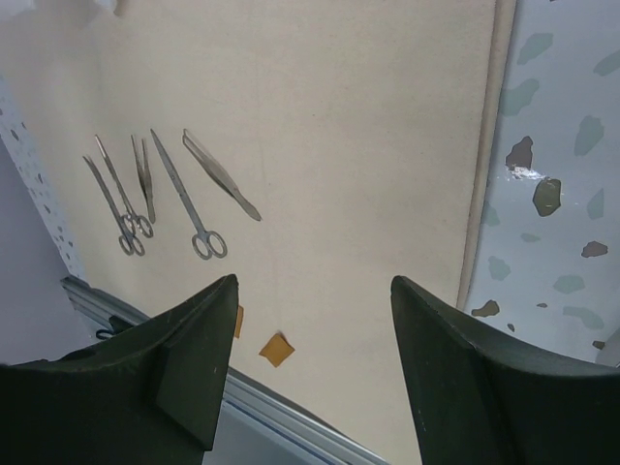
- Is the gripper lined up with the fabric @ <339, 110> to within 3.2 centimetres? Yes or no?
= Yes
- How far must the fingertips go to be at the tweezers @ <197, 149>? Measure in cm. Digits only.
= 22.2
- Tell me the distance from the viewpoint to the scissors @ <203, 237>. Measure in cm. Digits only.
= 38.1
- Estimate how far from the lens the fabric @ <339, 110> is. Measure in cm. Digits only.
= 22.6
- To get my fingers lined up with the scissors @ <203, 237>, which way and how far do I move sideways? Measure in cm.
= 11.3 left
